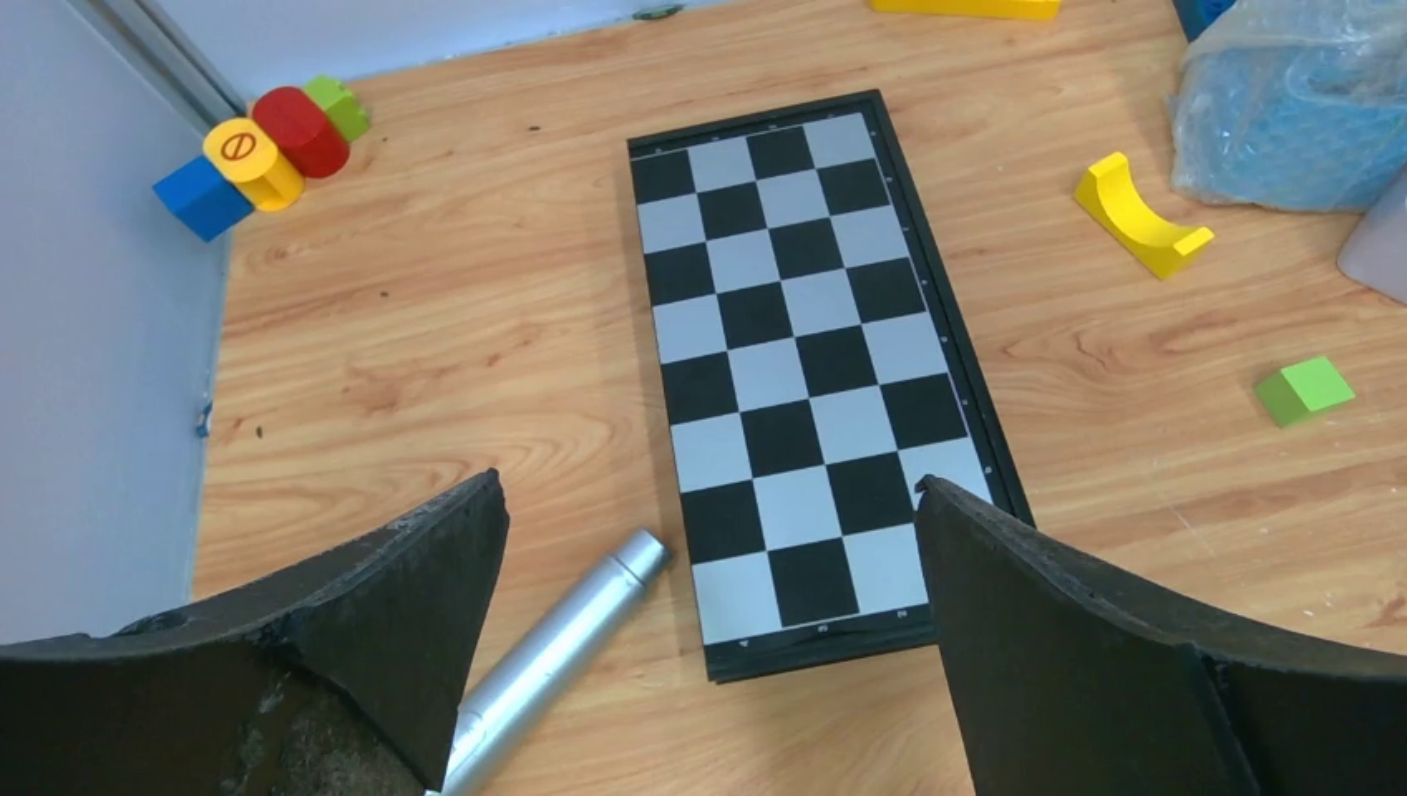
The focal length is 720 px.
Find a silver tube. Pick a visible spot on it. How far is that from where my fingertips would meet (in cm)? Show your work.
Where the fingertips would meet: at (709, 489), depth ~ 14.9 cm
Silver tube: at (556, 647), depth ~ 33.3 cm
Ahead = object depth - fingertip depth = 33.3 - 14.9 = 18.4 cm
Right of the fingertips ~ -7.3 cm
Down from the fingertips ~ 9.5 cm
Straight-line distance = sqrt(ahead**2 + right**2 + down**2) = sqrt(18.4**2 + (-7.3)**2 + 9.5**2) = 22.0 cm
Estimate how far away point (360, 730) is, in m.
0.09
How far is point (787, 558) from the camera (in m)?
0.33
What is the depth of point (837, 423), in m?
0.35
